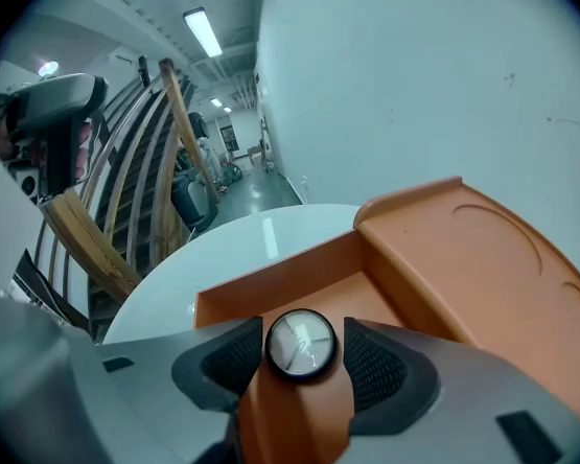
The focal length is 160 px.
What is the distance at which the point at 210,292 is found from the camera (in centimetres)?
10.2

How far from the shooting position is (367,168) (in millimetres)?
440

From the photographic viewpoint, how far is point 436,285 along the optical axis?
5.5 cm

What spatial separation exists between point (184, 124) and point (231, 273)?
2609 mm

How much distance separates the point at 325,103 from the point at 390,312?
74.1 centimetres

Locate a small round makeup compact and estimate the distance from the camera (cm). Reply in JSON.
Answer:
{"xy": [301, 345], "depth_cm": 8.9}

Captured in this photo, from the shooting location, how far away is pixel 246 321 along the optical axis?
8.4cm

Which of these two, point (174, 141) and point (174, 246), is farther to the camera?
point (174, 141)

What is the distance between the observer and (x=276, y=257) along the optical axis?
0.198 meters

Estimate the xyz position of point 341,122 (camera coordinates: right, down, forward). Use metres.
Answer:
(0.178, -0.396, 0.494)

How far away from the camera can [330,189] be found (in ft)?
2.617

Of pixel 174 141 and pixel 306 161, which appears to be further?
pixel 174 141

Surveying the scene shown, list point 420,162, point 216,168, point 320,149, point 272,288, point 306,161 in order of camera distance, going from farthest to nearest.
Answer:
1. point 216,168
2. point 306,161
3. point 320,149
4. point 420,162
5. point 272,288

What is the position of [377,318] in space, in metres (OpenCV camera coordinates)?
(0.068, 0.067, 0.103)

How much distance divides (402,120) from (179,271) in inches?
19.94

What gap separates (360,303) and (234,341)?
0.100 meters

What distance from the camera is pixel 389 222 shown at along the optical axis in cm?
9.5

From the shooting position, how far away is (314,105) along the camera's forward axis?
2.118 feet
